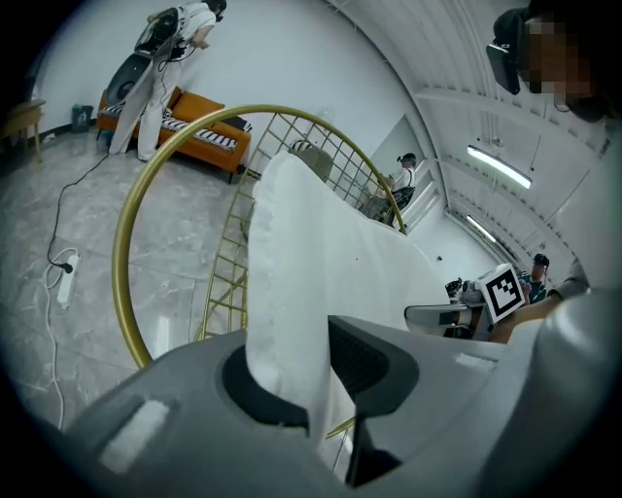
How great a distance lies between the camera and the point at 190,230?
703 mm

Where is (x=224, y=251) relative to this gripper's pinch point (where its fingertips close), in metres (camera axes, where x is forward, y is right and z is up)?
(0.659, -0.524, 0.023)

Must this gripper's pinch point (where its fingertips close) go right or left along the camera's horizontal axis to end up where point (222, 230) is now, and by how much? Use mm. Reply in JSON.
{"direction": "left", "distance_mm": 611}

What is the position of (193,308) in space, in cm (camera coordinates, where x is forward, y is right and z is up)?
(47.6, -49.0, -25.7)

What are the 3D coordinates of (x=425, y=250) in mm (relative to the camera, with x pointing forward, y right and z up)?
(4904, 4316, -166)

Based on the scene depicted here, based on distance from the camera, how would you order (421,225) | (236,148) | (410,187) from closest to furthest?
(236,148), (410,187), (421,225)

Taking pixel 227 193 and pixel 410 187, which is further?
pixel 410 187

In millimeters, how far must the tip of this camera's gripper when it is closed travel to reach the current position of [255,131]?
2206

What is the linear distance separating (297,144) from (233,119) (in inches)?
38.39

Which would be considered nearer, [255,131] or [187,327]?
[187,327]

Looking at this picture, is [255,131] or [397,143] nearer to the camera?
[255,131]

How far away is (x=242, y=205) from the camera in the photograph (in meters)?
1.22

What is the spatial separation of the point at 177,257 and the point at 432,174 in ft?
16.28

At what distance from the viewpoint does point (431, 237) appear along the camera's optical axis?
4.81 metres

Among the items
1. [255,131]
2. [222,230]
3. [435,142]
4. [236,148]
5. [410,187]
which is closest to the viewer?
[222,230]

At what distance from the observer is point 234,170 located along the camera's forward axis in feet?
4.14

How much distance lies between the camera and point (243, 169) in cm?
179.3

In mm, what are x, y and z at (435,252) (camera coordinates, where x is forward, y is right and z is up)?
(4612, 4605, -235)

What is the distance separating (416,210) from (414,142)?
2.21m

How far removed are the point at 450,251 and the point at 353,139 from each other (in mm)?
5269

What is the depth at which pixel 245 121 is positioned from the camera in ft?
4.49

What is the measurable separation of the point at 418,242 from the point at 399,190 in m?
4.47

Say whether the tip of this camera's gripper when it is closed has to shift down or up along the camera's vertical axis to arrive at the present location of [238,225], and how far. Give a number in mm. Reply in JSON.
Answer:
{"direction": "up", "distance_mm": 207}

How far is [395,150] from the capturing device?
2353 millimetres

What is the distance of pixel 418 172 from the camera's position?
9.562 feet

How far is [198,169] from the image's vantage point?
118.4cm

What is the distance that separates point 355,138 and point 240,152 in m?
1.79
